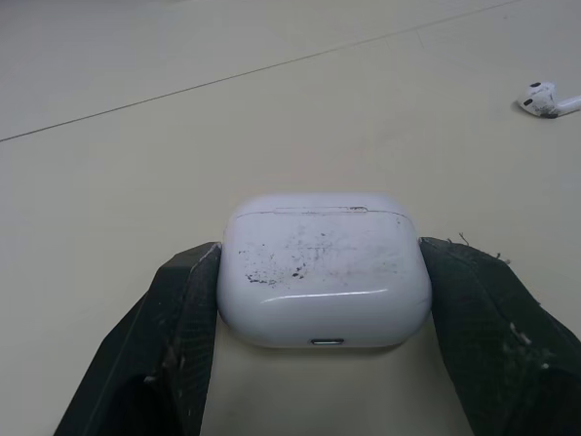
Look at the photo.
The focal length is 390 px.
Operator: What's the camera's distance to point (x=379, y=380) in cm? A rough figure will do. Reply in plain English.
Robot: Along the camera's viewing axis, point (x=379, y=380) is 9 centimeters out.
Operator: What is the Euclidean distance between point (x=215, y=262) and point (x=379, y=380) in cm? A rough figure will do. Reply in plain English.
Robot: Point (x=215, y=262) and point (x=379, y=380) are 5 centimeters apart.
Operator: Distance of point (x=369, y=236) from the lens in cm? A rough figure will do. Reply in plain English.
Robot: Point (x=369, y=236) appears at a camera distance of 9 centimeters.
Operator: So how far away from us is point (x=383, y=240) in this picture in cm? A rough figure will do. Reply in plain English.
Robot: Point (x=383, y=240) is at a depth of 9 centimeters.
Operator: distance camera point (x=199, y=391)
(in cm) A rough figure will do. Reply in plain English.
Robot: Along the camera's viewing axis, point (x=199, y=391) is 7 centimeters out.
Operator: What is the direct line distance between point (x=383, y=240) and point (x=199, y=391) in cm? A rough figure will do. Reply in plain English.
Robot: Measured in 3D, the distance from point (x=383, y=240) to point (x=199, y=391) is 5 centimeters.
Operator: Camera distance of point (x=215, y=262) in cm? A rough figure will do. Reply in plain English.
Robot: The image puts point (x=215, y=262) at a depth of 10 centimeters.
